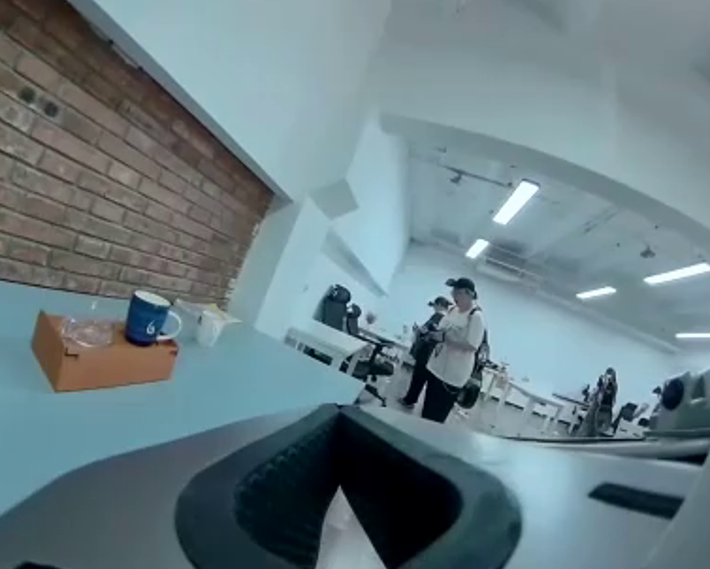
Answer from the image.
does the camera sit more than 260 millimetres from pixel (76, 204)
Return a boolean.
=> True
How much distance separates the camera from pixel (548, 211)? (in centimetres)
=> Around 340.3 centimetres
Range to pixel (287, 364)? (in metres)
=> Around 0.966 metres
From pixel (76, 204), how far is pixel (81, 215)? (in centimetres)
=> Around 3.7 centimetres
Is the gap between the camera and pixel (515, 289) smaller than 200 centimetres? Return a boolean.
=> False
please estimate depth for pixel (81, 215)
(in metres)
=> Around 0.568 metres
